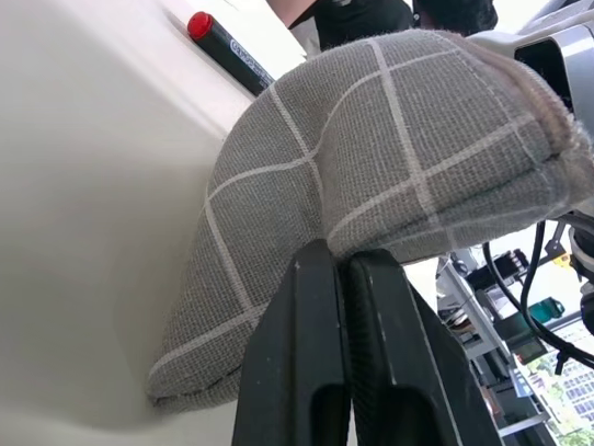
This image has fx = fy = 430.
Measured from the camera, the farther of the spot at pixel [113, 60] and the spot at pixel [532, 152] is the spot at pixel [113, 60].
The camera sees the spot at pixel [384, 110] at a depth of 0.101 metres.
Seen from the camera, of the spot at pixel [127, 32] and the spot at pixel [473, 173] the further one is the spot at pixel [127, 32].
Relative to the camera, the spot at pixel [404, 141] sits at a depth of 0.093 metres.
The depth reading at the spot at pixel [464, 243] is 0.094 metres.
